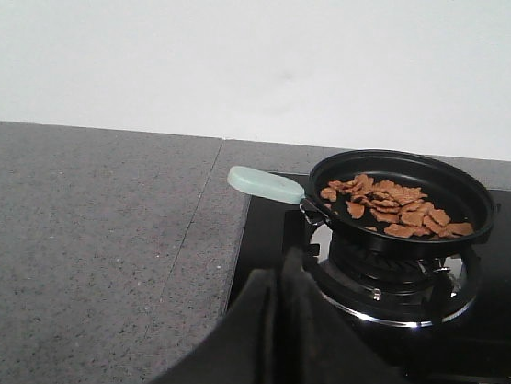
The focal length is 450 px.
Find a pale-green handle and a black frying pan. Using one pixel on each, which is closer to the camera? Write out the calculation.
Pale-green handle: at (253, 181), depth ≈ 34.3 cm
Black frying pan: at (455, 192), depth ≈ 44.9 cm
Comparison: 34.3 < 44.9
Closer to the camera: pale-green handle
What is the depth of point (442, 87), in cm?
63.1
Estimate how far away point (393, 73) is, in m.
0.62
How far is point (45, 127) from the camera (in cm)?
68.0
